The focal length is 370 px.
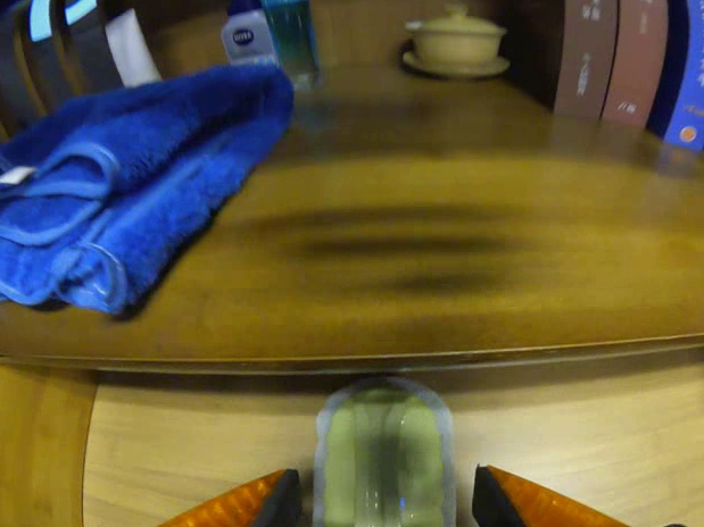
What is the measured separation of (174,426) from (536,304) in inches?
9.11

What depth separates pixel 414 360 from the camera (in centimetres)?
9.8

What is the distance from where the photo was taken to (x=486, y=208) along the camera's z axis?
0.138 metres

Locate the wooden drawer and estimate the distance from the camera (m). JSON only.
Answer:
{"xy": [628, 441], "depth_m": 0.151}

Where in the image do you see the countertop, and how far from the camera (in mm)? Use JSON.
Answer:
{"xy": [446, 248], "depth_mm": 125}

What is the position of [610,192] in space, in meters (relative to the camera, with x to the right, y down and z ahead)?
(0.115, -0.044, 0.139)

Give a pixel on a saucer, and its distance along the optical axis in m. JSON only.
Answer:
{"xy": [457, 70], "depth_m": 0.248}

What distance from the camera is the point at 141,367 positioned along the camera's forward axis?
0.111m

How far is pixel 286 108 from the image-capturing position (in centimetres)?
21.8

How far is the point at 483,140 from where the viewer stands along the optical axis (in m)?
0.178

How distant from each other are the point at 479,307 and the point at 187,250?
117 millimetres

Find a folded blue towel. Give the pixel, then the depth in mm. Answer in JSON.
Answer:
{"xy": [127, 185], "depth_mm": 129}

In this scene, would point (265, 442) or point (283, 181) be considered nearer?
point (283, 181)

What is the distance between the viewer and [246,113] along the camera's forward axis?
18.4cm

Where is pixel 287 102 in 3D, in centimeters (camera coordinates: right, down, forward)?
(-4.3, -12.1, 21.8)

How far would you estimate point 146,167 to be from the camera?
132mm

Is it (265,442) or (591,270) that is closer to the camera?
(591,270)

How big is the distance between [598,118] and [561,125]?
0.147ft

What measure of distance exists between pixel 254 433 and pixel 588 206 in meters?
0.226

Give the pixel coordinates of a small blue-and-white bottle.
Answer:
(247, 32)

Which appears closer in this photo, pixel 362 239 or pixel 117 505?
pixel 362 239

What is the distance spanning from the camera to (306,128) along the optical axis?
212mm
